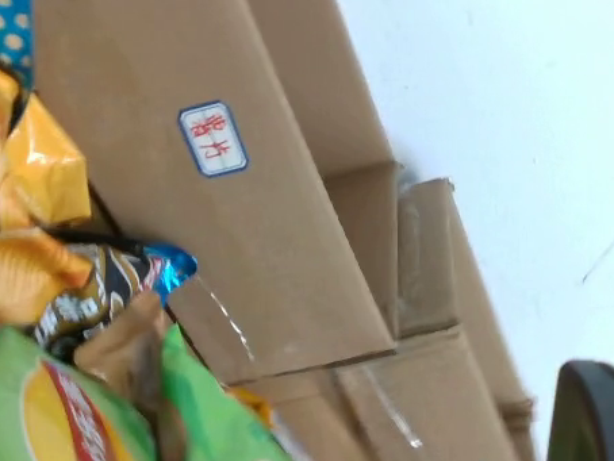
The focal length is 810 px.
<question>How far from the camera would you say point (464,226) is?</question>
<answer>66.6 centimetres from the camera.</answer>
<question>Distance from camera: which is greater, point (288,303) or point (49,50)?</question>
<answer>Point (288,303) is more distant.</answer>
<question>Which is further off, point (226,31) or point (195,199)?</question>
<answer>Point (195,199), it's more distant.</answer>
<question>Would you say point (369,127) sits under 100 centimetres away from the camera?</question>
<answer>Yes.</answer>
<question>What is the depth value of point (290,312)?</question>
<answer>It's 41.8 centimetres away.</answer>
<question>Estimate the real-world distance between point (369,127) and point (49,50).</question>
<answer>Straight line: 30.3 centimetres.</answer>
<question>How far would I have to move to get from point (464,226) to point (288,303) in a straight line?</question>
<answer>Straight line: 29.0 centimetres.</answer>
